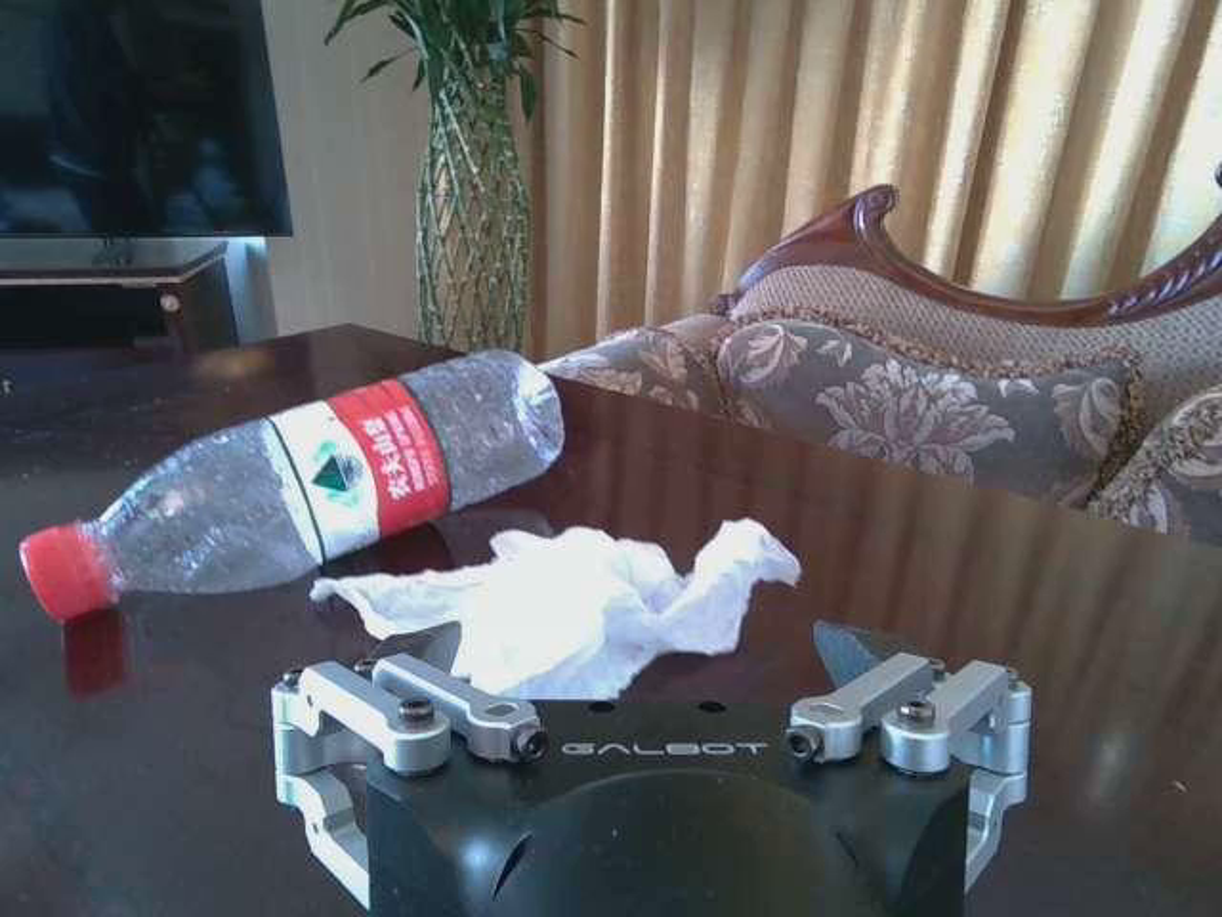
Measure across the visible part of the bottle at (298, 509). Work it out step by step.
Real size ≈ 6.2 cm
Edge pixels: (270, 417), (316, 566)
Size in pixels = √((316 − 270)² + (566 − 417)²) = 156 px
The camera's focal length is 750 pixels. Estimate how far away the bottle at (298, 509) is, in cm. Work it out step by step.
Depth = focal length × real size ÷ size in pixels = 750 × 6.2 ÷ 156 = 29.8 cm
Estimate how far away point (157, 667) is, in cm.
24.9
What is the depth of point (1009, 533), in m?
0.343
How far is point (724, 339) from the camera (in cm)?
149.0
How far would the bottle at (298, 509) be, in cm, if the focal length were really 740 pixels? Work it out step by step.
Depth = focal length × real size ÷ size in pixels = 740 × 6.2 ÷ 156 = 29.4 cm
